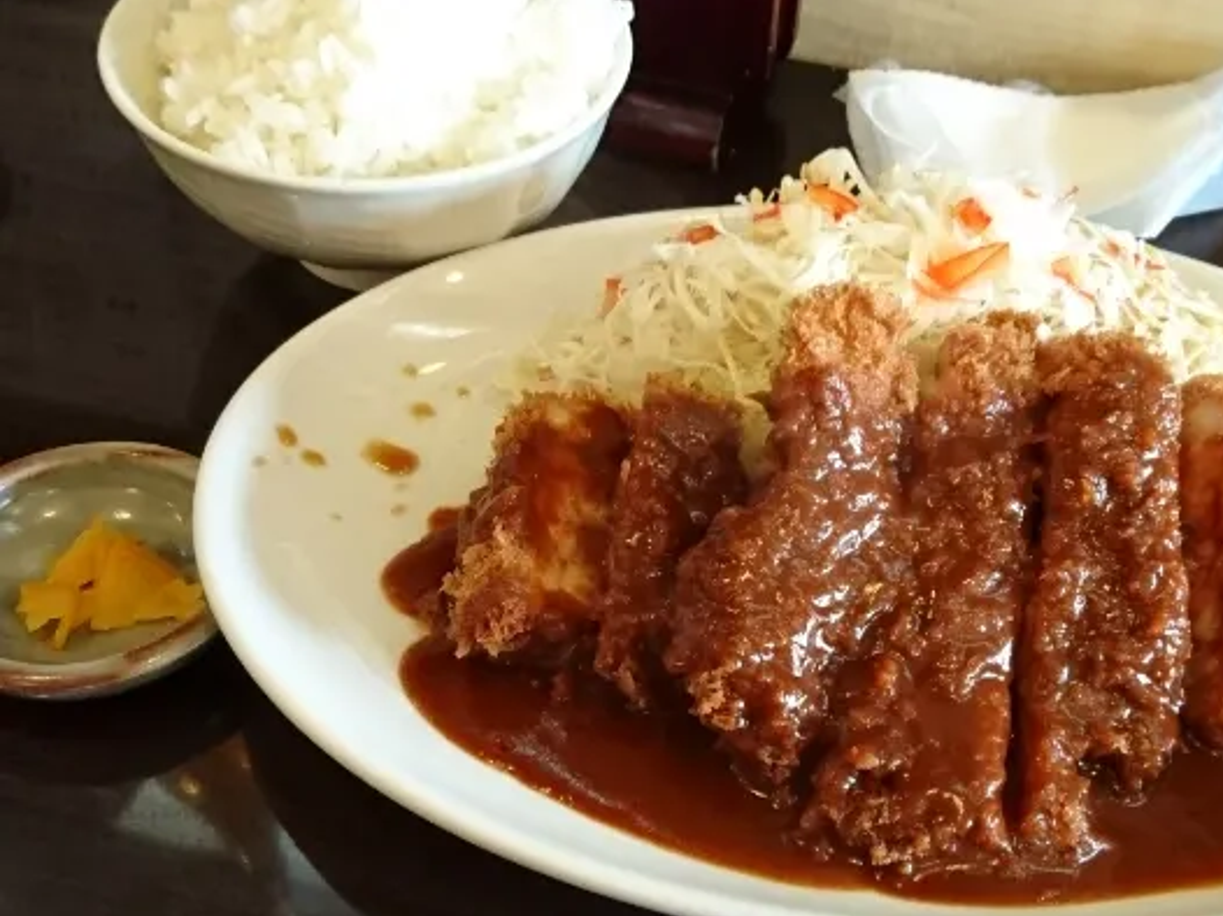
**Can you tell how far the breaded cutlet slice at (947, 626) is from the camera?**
474 mm from the camera.

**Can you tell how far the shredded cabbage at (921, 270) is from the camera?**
531 mm from the camera.

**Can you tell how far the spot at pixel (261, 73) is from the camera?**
548 mm from the camera.

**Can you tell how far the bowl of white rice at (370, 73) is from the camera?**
544 mm from the camera.

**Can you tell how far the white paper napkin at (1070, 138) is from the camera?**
633 mm from the camera.

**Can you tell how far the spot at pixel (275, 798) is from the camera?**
479 mm from the camera.

